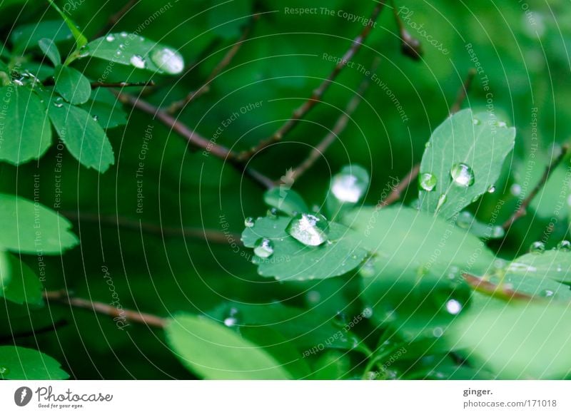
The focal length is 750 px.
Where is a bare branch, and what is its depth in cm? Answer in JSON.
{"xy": [106, 309], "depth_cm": 13.4}
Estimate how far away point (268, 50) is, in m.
0.145
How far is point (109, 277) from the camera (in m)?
0.140
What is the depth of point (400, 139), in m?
0.144
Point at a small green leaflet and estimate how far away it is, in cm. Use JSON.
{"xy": [219, 351], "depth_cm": 10.7}
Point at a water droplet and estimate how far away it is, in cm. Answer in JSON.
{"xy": [309, 229], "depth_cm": 11.2}
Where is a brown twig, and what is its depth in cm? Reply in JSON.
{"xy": [153, 227], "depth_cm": 14.3}
